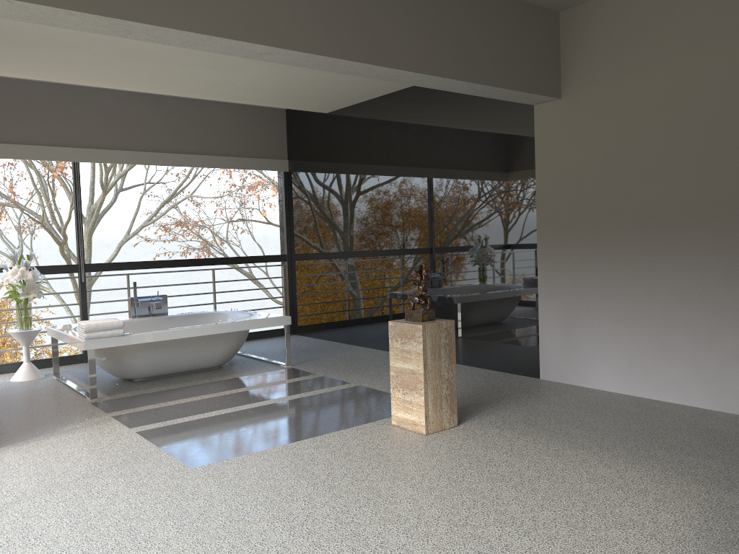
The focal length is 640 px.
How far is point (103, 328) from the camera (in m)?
5.31
